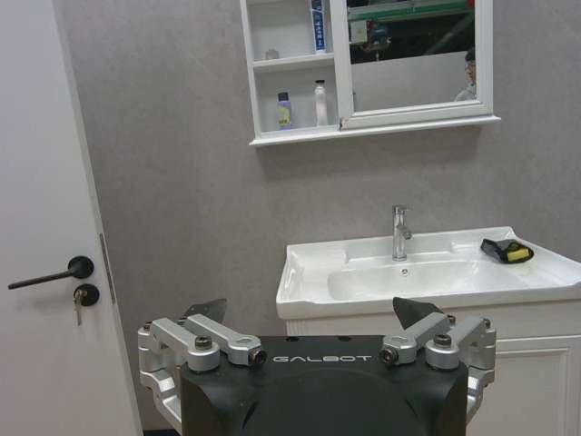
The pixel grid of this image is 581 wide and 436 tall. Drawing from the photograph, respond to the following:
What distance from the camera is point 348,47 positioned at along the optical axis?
196mm

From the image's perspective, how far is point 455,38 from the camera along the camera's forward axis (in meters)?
0.194

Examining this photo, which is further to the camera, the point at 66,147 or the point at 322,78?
the point at 322,78

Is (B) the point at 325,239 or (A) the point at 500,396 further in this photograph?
(B) the point at 325,239

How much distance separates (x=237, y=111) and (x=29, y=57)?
0.327 ft

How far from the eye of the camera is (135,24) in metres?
0.199

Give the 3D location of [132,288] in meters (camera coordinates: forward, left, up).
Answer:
(0.224, 0.101, -0.041)

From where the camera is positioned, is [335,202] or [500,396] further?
[335,202]

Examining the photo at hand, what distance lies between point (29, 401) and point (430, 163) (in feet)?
0.842

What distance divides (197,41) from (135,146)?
0.229ft

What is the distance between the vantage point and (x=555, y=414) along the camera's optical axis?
0.552ft

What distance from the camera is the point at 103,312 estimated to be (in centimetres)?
18.3

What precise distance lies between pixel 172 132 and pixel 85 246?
0.079m

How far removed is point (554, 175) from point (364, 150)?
0.110m

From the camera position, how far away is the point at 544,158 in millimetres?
204

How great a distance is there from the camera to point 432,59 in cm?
19.8

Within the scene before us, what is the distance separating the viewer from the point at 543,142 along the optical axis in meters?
0.202

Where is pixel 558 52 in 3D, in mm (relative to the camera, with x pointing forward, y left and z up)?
(193, -144, 93)

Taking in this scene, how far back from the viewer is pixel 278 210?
215mm

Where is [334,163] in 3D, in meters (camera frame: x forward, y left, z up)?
(0.211, -0.024, 0.035)

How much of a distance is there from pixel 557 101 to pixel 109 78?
0.253m
